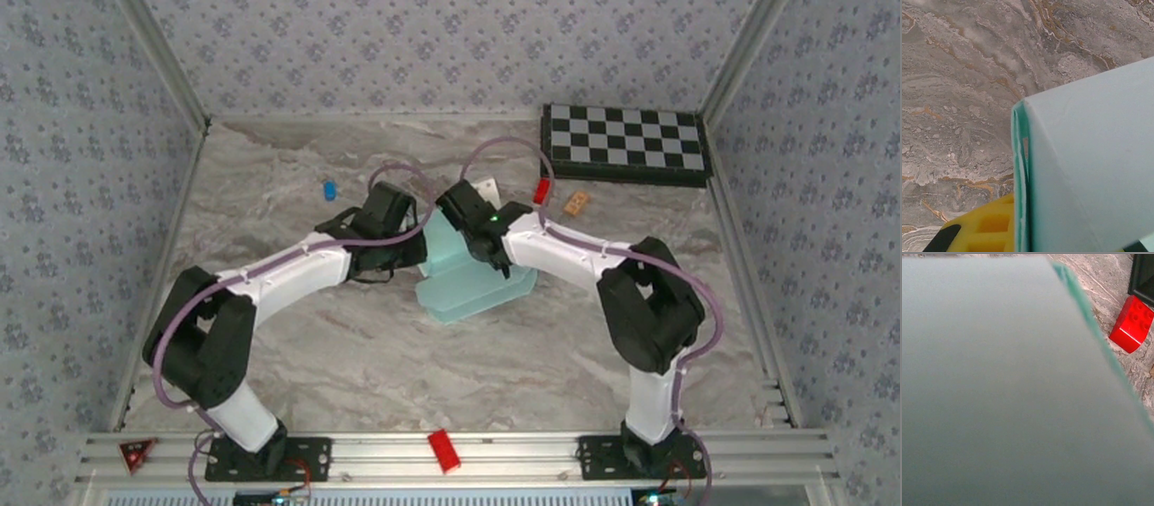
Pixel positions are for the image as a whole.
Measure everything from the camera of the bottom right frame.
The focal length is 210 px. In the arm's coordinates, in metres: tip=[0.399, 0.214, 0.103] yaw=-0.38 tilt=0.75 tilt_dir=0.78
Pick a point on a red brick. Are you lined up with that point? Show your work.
Red brick: at (1132, 324)
Where the gripper would land, going straight down: (1021, 445)
Error right in the image ~ 0.111 m
Error up in the image ~ 0.120 m
Image right, in the arm's axes = (cos(yaw), sin(yaw)) = (cos(-0.38), sin(-0.38)) = (0.929, -0.371)
Image up, in the arm's axes = (-sin(yaw), cos(yaw)) = (0.371, 0.929)
Move = error right * image right + error up * image up = 0.111 * (0.929, -0.371) + 0.120 * (0.371, 0.929) = (0.148, 0.070) m
Goal = tip + move = (0.399, 0.214) + (0.148, 0.070) = (0.547, 0.284) m
Length of the move = sqrt(0.148**2 + 0.070**2) = 0.164 m
Lined up (within 0.02 m)? 0.164 >= 0.02, so no
